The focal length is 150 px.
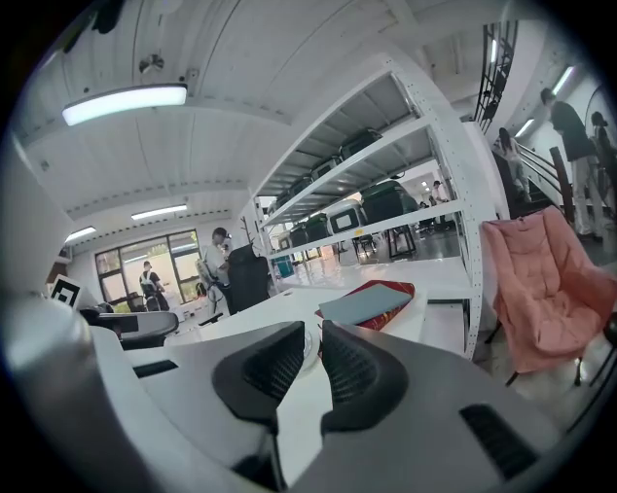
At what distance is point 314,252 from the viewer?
7.888 meters

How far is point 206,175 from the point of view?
258.5 cm

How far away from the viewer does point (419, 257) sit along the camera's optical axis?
2.416 m

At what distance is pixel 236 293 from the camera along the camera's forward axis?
4.346 ft

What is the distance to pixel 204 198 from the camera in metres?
3.490

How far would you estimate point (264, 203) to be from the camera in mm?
6071

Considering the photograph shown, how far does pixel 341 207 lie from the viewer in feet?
3.705

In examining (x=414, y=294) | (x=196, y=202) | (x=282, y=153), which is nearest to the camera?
(x=414, y=294)

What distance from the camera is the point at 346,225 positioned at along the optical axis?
1120 mm

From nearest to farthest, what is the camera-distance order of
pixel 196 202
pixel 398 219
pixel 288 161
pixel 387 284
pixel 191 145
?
pixel 387 284, pixel 398 219, pixel 288 161, pixel 191 145, pixel 196 202

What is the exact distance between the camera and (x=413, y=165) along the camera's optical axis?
39.79 inches

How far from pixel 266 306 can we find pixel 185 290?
495.5cm

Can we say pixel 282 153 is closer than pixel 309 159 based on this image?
No

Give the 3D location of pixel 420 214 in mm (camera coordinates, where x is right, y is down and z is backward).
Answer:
(539, -157, -599)

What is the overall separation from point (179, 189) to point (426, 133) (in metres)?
3.940

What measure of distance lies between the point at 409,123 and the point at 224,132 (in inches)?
96.05

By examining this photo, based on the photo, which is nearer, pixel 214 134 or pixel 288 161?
pixel 288 161

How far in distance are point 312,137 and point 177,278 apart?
17.535ft

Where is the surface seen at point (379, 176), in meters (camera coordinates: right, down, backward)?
(0.647, -0.649, -1.210)

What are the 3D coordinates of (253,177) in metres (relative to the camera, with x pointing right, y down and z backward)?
(-1.306, -1.638, -3.216)

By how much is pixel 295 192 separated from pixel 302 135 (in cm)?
55.2

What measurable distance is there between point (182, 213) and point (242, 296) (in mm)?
4296
